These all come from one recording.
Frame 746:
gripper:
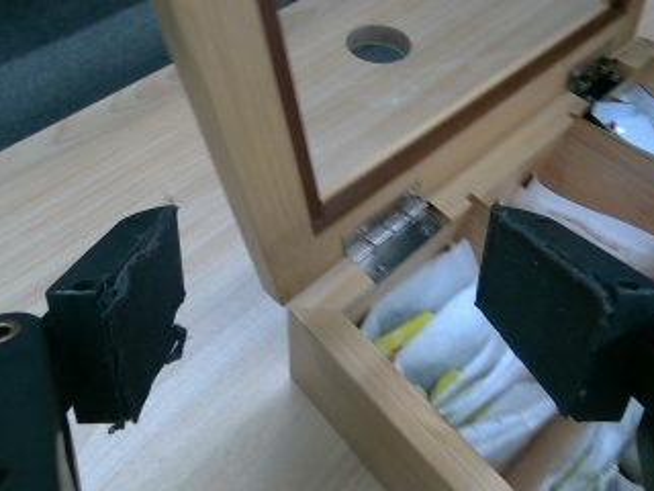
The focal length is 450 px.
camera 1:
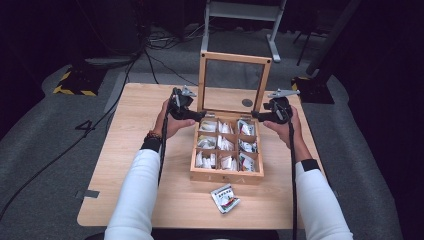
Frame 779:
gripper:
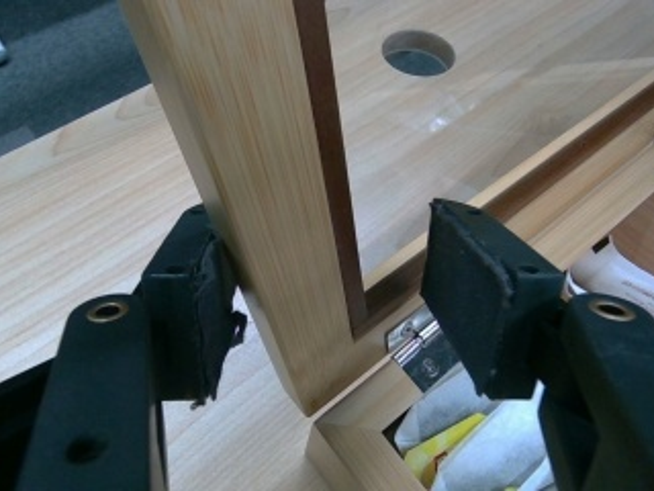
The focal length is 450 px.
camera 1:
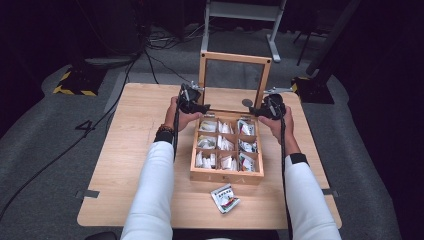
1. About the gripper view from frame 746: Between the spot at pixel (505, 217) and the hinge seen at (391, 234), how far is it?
6.3 centimeters
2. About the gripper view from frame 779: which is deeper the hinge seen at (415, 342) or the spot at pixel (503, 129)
The spot at pixel (503, 129)
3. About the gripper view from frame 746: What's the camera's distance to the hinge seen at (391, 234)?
15.7 centimeters
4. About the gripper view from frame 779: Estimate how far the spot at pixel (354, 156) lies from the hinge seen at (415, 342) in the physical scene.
15.4 centimeters
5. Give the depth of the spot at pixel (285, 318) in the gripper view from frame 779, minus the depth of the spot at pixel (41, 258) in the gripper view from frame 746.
-14.2 centimeters
